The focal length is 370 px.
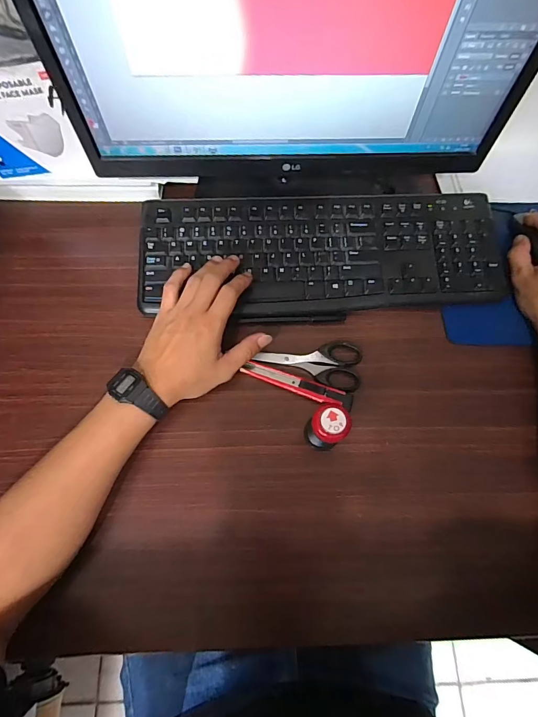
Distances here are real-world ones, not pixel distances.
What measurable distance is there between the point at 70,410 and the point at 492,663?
1200mm

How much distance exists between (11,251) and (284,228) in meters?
0.345

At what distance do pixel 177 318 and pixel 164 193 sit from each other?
0.231 meters

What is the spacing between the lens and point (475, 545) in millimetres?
377

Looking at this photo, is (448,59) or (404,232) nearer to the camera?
(448,59)

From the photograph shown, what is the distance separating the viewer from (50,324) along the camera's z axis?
0.438 metres

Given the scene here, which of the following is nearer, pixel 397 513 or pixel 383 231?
pixel 397 513

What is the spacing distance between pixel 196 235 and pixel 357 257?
0.197 metres

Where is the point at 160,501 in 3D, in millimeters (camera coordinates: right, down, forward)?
(-112, 147, 381)

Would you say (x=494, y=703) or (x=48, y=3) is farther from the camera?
(x=494, y=703)

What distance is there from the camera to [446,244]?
1.507ft

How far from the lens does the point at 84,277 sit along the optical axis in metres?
0.468

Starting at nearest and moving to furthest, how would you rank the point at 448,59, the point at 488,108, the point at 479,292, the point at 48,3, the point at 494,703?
the point at 48,3 < the point at 448,59 < the point at 488,108 < the point at 479,292 < the point at 494,703

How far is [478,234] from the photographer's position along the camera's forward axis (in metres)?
0.463

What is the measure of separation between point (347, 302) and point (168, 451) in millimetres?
264

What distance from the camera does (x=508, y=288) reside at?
452 mm

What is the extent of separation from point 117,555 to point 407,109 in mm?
523

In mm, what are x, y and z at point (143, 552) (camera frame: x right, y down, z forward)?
(-126, 195, 372)

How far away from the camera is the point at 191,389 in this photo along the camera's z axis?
0.389m

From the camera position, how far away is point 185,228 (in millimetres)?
456

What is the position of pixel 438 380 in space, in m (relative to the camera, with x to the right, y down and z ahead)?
(0.192, 0.026, 0.422)

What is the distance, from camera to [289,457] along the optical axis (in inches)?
15.95

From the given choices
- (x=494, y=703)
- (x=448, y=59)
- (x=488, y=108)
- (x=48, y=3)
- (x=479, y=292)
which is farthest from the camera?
(x=494, y=703)
